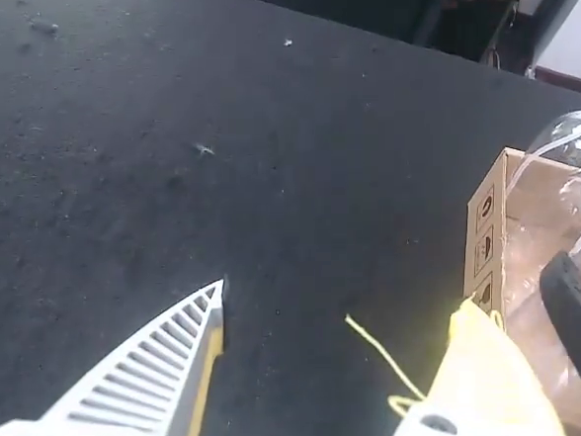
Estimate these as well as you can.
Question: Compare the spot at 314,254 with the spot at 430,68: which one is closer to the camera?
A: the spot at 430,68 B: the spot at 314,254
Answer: B

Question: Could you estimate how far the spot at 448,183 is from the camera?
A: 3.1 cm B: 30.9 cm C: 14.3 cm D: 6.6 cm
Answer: B

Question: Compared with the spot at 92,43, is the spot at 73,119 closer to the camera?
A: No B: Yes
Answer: B

